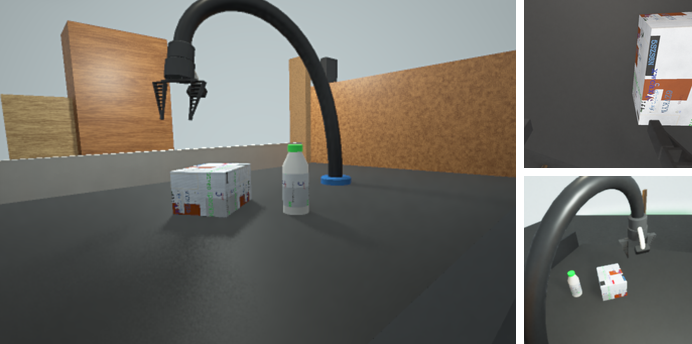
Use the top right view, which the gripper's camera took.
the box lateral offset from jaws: Right by 0.099 m
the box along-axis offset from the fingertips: 0.103 m
